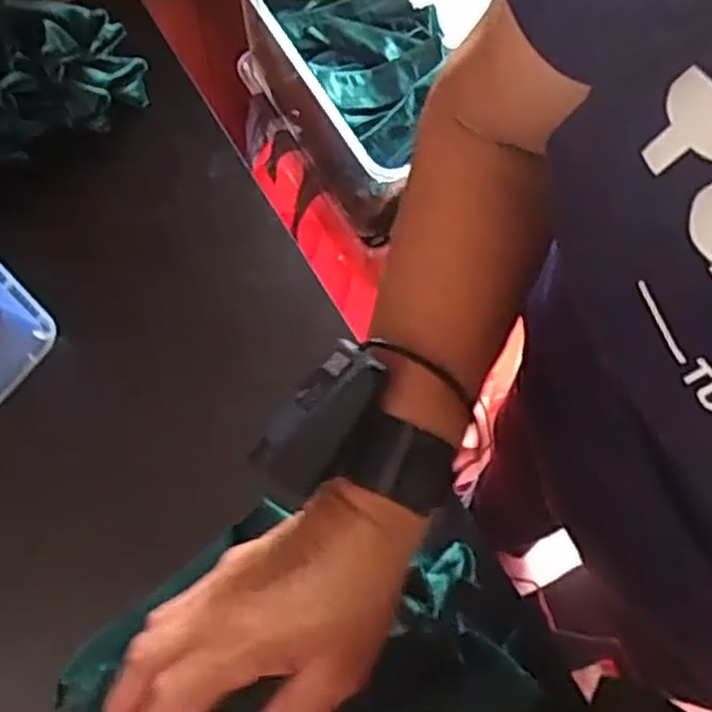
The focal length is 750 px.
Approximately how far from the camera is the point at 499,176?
13.65 inches

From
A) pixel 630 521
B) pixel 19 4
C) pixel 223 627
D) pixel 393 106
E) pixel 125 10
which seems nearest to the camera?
pixel 223 627

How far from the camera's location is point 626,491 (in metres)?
0.38

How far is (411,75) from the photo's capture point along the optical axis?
758 millimetres

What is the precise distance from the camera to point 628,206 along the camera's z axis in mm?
361

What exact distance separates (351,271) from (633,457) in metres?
0.54

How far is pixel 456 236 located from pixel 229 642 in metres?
0.21

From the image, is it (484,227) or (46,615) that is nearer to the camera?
(484,227)

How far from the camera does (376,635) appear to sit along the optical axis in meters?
0.34

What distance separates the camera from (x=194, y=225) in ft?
1.88

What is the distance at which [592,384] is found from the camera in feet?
1.27

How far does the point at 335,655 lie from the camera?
13.14 inches

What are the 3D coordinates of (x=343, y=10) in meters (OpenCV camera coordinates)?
(-0.013, -0.366, 0.767)

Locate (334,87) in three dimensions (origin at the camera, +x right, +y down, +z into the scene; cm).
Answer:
(-2.1, -26.0, 70.7)

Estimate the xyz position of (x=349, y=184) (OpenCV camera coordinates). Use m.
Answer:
(-0.007, -0.165, 0.712)

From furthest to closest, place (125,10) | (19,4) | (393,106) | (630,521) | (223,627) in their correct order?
(393,106)
(125,10)
(19,4)
(630,521)
(223,627)

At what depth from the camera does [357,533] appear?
34.8 centimetres

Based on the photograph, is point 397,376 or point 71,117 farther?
point 71,117

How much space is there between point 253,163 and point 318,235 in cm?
11.7

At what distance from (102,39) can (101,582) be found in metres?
0.43

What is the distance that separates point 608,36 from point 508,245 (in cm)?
9.9

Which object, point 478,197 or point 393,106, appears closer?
point 478,197

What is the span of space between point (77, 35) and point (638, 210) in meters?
0.44
